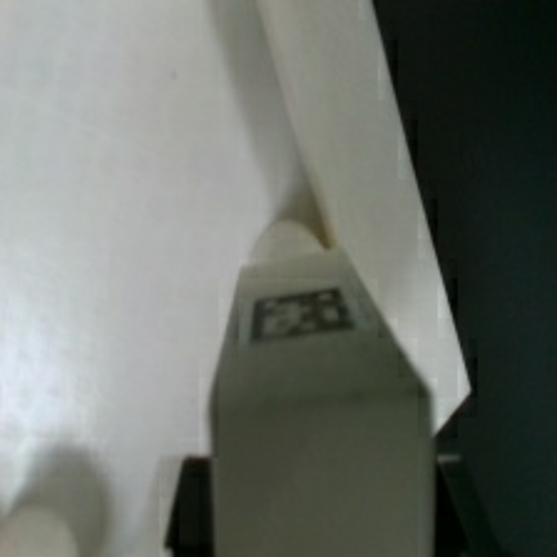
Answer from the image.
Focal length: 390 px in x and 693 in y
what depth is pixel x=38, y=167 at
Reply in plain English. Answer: It's about 13 cm away.
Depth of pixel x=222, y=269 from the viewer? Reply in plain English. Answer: Pixel x=222, y=269 sits about 15 cm away.
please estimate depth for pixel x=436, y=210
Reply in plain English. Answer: Around 16 cm.
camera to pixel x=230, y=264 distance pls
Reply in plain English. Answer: About 15 cm from the camera.
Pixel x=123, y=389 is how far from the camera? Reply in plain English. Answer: Maybe 15 cm.
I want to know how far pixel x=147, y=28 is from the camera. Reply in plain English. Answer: About 13 cm.
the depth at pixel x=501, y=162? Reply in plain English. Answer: Its depth is about 16 cm.
